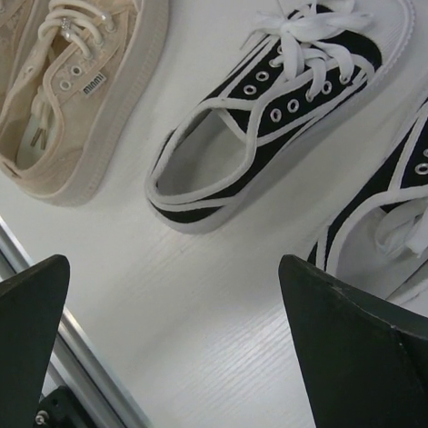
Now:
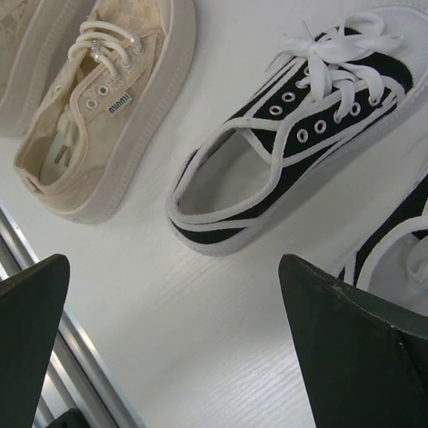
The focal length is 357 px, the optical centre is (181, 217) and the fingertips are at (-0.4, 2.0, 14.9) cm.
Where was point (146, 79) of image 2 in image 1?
[120, 58]
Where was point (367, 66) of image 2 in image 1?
[338, 45]
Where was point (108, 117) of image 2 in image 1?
[83, 98]
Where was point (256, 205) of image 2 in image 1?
[233, 184]
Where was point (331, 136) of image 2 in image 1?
[303, 115]
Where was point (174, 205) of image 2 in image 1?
[153, 186]
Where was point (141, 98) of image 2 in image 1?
[115, 78]
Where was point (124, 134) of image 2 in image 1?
[99, 114]
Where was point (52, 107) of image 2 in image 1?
[24, 89]
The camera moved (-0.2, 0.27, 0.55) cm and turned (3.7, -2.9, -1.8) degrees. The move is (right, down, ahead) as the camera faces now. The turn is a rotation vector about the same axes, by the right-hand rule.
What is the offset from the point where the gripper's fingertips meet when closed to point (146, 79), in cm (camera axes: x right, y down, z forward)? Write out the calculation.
Match in image 1: (120, 58)
Lens distortion: small
Corrected for the turn = (120, 58) rotated by (-3.7, 2.9, 1.8) degrees = (144, 84)
Parallax in y = 84 - 79 = 5 px, too small to triangulate
Estimated depth ≈ 30.4 cm
Right of the camera = (x - centre x) * depth / focal length = (146 - 181) * 30.4 / 357 = -3.0 cm
Down from the camera = (y - centre y) * depth / focal length = (79 - 217) * 30.4 / 357 = -11.8 cm
From the fingertips = (right, down, depth) - fingertips = (-3.0, -11.8, 30.4) - (-0.4, 2.0, 14.9) = (-2.6, -13.8, 15.5) cm
If I closed now, would that point be between the fingertips? no
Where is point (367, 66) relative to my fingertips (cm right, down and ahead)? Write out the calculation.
Match in image 1: (338, 45)
Lens distortion: small
Corrected for the turn = (338, 45) rotated by (-3.7, 2.9, 1.8) degrees = (360, 74)
Parallax in y = 74 - 66 = 8 px, too small to triangulate
Estimated depth ≈ 24.1 cm
Right of the camera ≈ 12.7 cm
Down from the camera ≈ -10.3 cm
From the fingertips = (right, down, depth) - fingertips = (12.7, -10.3, 24.1) - (-0.4, 2.0, 14.9) = (13.1, -12.3, 9.2) cm
If I closed now, would that point be between the fingertips? no
